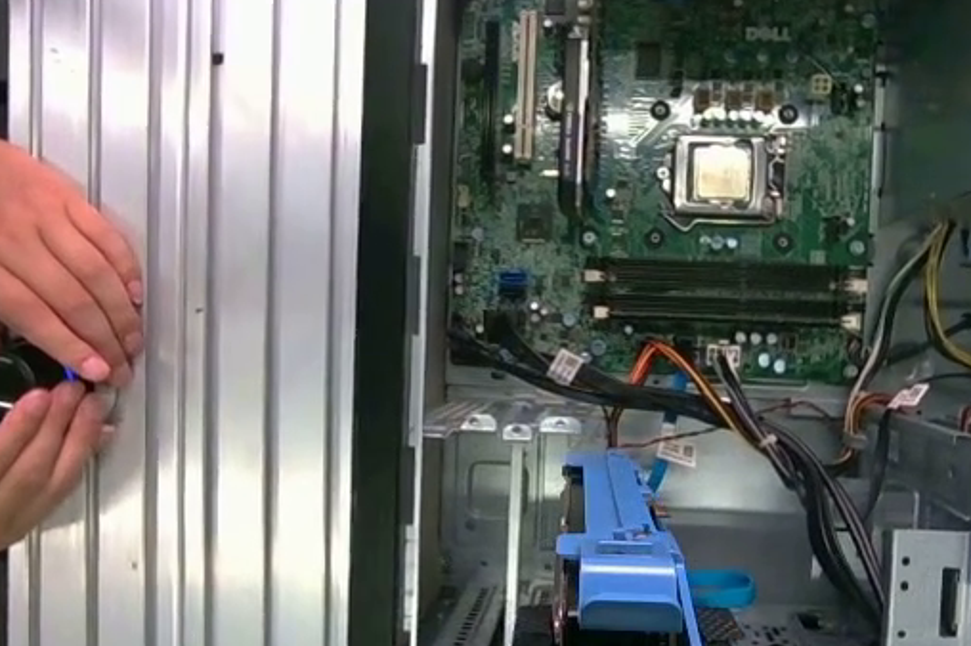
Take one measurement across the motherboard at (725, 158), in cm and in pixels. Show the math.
Physical span ≈ 24.5 cm
Edges: (460, 146), (872, 165)
Span in the image = √((872 − 460)² + (165 − 146)²) = 412 px
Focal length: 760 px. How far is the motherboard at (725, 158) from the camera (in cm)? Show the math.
Depth = focal length × physical span ÷ span in the image = 760 × 24.5 ÷ 412 = 45.2 cm
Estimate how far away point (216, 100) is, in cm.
48.0
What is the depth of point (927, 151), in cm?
38.9
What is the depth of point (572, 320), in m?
0.448
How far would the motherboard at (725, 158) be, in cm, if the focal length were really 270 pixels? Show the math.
Depth = focal length × physical span ÷ span in the image = 270 × 24.5 ÷ 412 = 16.1 cm
